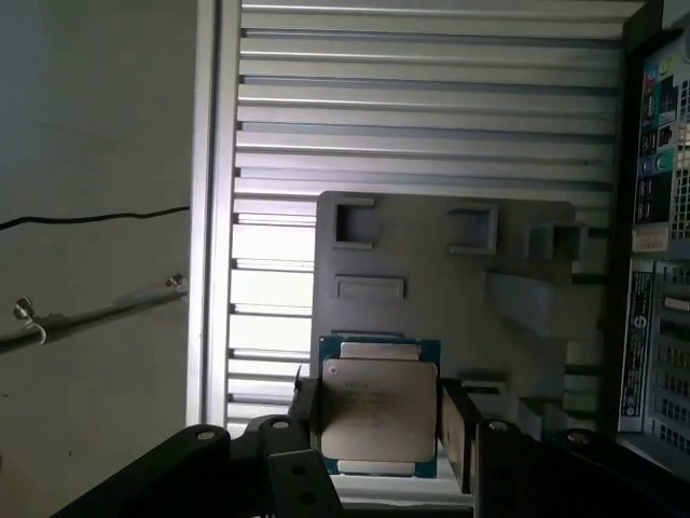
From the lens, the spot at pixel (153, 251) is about 122.8 cm away.
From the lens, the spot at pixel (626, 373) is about 34.4 cm away.
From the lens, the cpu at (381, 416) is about 15.7 cm away.
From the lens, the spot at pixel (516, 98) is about 36.0 cm away.
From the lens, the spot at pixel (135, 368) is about 124.0 cm away.
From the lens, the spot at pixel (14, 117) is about 122.7 cm away.
